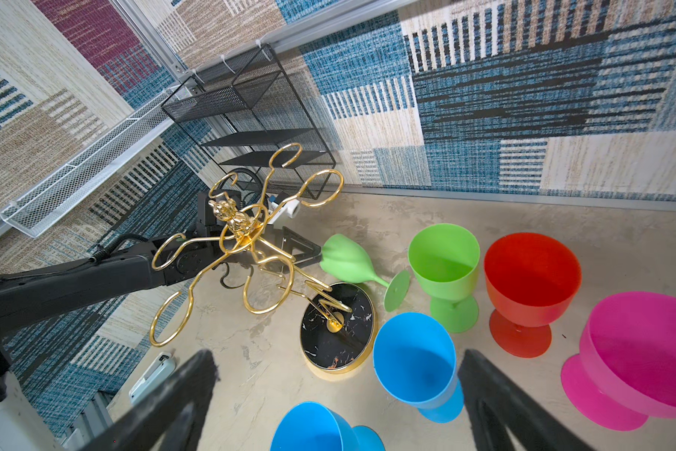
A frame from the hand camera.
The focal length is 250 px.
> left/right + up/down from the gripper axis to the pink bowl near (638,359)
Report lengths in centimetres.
Move the gripper 29.3 centimetres right and 13.3 centimetres down.
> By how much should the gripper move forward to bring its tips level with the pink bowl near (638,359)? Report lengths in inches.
3.9 inches ahead.
